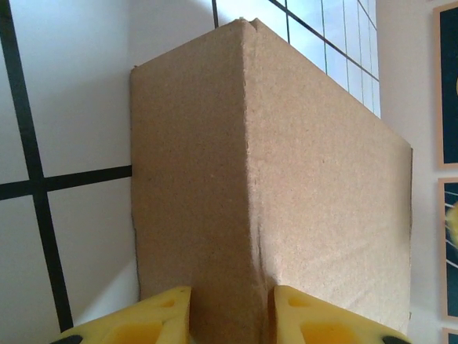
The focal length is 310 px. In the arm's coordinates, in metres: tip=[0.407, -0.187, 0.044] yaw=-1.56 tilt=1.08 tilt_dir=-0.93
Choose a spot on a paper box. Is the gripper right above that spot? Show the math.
Paper box: pixel (287, 196)
Where the gripper would land: (147, 288)
Error right in the picture ≈ 0.013 m
Error up in the picture ≈ 0.033 m
Picture right, in the arm's axes = (cos(yaw), sin(yaw)) = (cos(-1.56), sin(-1.56)) = (0.011, -1.000)
Picture up, in the arm's axes = (-sin(yaw), cos(yaw)) = (1.000, 0.011)
Move = error right * picture right + error up * picture up = 0.013 * (0.011, -1.000) + 0.033 * (1.000, 0.011) = (0.033, -0.013) m
Goal = tip + move = (0.407, -0.187) + (0.033, -0.013) = (0.440, -0.200) m
Length of the move = sqrt(0.033^2 + (-0.013)^2) = 0.035 m
Lined up (within 0.02 m)? 0.035 >= 0.02, so no
